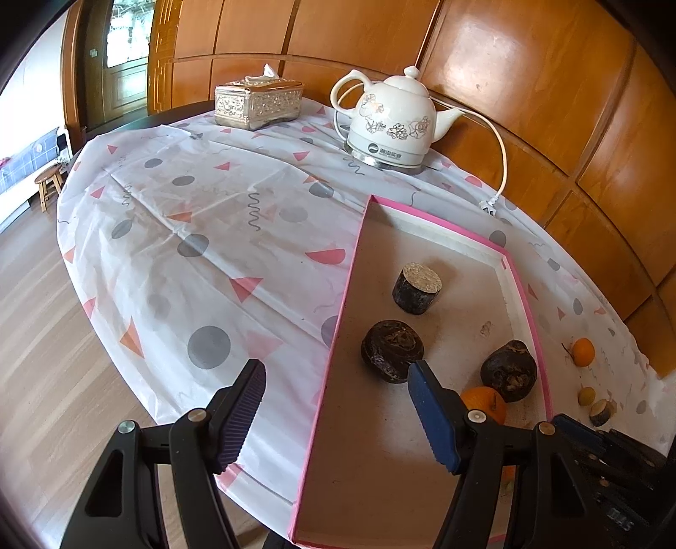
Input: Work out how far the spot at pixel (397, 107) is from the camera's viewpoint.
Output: Estimated at 31.6 centimetres.
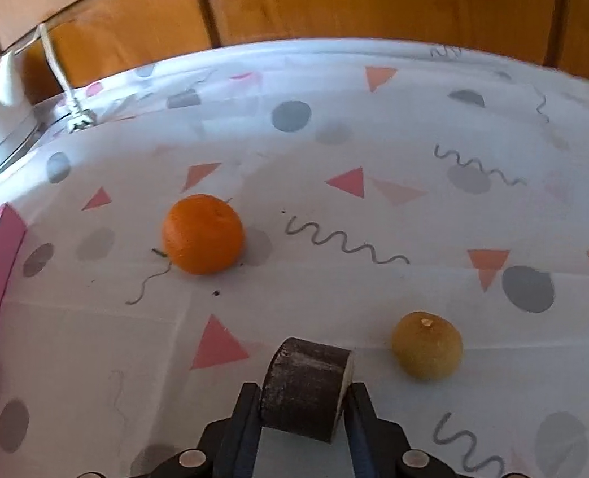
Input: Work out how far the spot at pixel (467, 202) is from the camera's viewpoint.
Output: Estimated at 18.4 centimetres.
